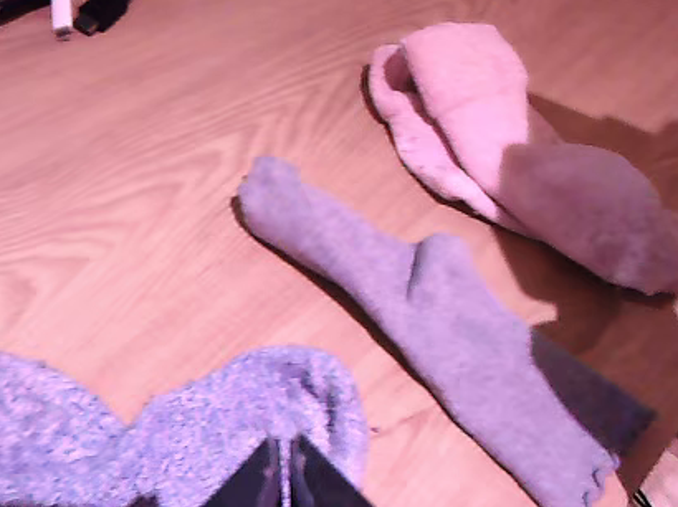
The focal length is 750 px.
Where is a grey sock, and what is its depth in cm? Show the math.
Pixel: (543, 413)
Edge pixels: (286, 163), (608, 472)
Size in pixels = sqrt((608 - 286)^2 + (472 - 163)^2) = 446 px
Actual size: about 21.5 cm
Distance = focal length * actual size / size in pixels = 750 * 21.5 / 446 = 36.2 cm
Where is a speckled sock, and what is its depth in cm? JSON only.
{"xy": [0, 453], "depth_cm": 30.6}
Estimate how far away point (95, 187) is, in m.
0.409
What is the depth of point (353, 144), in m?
0.463
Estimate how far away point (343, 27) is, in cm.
52.3
